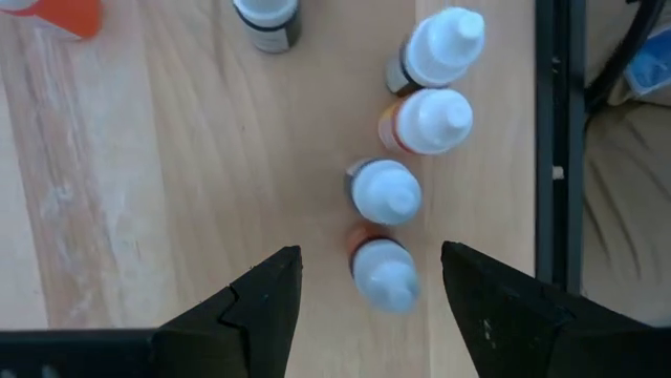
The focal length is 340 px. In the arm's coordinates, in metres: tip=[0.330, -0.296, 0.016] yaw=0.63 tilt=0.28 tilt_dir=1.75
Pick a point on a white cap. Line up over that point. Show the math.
White cap: at (385, 185)
Spot straight below the gripper: (369, 252)
Error right in the picture ≈ -0.002 m
Error up in the picture ≈ 0.023 m
Picture right, in the arm's axes = (cos(yaw), sin(yaw)) = (cos(0.63), sin(0.63)) = (0.808, 0.589)
Picture up, in the arm's axes = (-sin(yaw), cos(yaw)) = (-0.589, 0.808)
Move = error right × picture right + error up × picture up = -0.002 × (0.808, 0.589) + 0.023 × (-0.589, 0.808) = (-0.015, 0.017) m
Goal = tip + move = (0.330, -0.296) + (-0.015, 0.017) = (0.315, -0.279) m
Distance to move = √((-0.015)² + 0.017²) = 0.023 m
Lined up before moving (within 0.02 m)? 0.023 ≥ 0.02, so no
